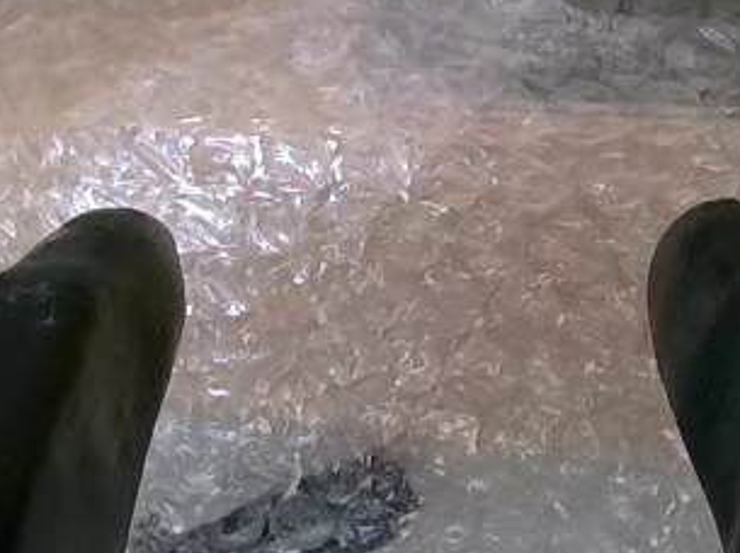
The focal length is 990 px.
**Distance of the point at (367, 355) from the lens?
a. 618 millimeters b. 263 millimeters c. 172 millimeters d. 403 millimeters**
c.

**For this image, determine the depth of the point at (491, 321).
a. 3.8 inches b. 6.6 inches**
b.

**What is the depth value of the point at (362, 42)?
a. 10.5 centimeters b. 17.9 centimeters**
b.

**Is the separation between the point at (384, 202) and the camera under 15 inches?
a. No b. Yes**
b.

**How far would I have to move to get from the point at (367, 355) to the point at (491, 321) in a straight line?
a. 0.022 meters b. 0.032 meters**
a.

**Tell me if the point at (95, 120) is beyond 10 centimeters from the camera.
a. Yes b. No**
a.

